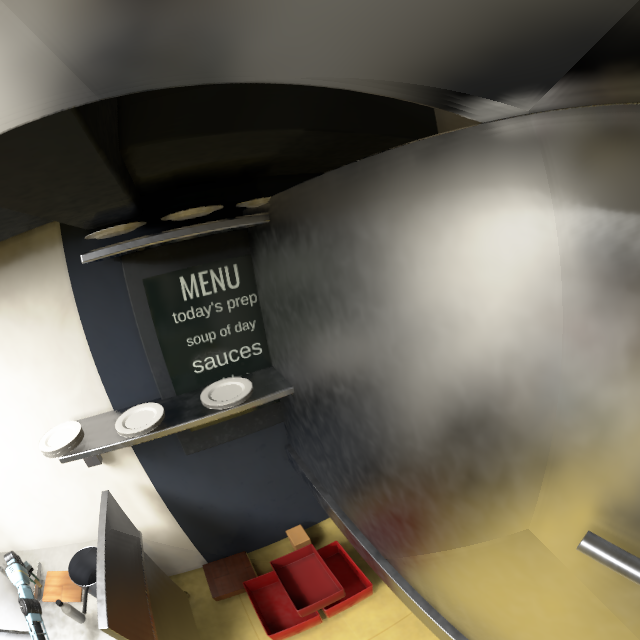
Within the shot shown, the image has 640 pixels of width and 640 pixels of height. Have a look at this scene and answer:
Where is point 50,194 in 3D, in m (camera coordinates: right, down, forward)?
(-0.616, -0.287, 0.473)

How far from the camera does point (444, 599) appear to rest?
705mm

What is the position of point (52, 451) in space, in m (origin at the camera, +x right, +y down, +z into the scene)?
(-1.214, 0.597, 0.938)

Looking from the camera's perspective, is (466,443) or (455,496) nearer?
(466,443)

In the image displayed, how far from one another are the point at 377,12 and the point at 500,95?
0.700 feet

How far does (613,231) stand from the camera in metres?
0.234

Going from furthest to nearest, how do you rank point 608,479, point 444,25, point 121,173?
point 121,173, point 608,479, point 444,25

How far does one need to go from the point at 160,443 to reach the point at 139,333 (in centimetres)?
68.9

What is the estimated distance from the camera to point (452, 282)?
499 millimetres

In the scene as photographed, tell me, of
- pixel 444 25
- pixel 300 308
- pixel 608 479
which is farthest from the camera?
pixel 300 308

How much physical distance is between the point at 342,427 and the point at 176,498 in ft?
4.694

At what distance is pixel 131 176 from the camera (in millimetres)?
886

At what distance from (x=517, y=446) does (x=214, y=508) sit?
2088 millimetres

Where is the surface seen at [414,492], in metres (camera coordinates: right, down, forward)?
(0.269, 0.491, 0.758)

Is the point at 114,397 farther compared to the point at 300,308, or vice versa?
the point at 114,397

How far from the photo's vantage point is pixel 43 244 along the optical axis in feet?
3.512

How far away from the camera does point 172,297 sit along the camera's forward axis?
4.671 ft

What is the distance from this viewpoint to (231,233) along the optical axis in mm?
1501

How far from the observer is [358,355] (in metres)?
0.856

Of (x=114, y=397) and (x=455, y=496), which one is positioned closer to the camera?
(x=455, y=496)

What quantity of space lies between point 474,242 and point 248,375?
1469 mm

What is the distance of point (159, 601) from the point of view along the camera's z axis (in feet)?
3.611

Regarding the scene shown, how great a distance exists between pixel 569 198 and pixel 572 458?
14.89 inches
